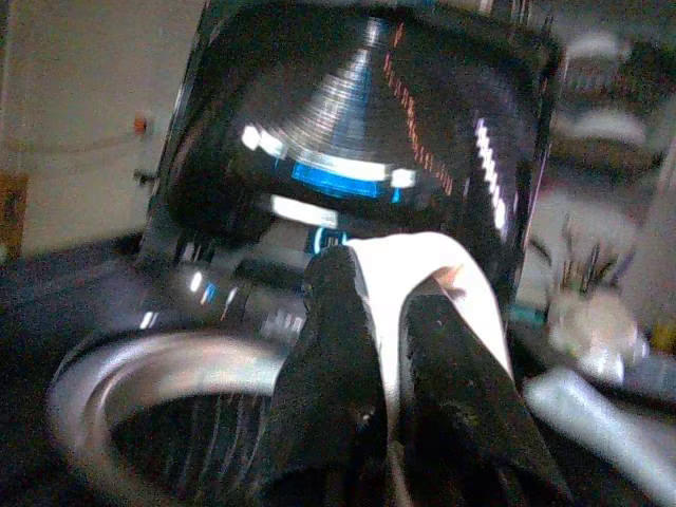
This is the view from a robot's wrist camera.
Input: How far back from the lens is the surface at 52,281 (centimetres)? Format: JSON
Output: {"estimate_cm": 43.3}
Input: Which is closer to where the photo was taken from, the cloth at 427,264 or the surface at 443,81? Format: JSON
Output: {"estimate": "cloth at 427,264"}
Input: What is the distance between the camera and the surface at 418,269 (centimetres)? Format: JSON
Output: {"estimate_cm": 8.5}
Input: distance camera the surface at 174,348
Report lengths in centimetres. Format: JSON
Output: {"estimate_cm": 52.8}
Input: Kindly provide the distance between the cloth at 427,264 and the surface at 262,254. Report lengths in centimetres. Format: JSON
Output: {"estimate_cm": 48.3}
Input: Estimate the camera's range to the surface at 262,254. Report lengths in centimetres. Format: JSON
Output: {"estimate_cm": 55.5}
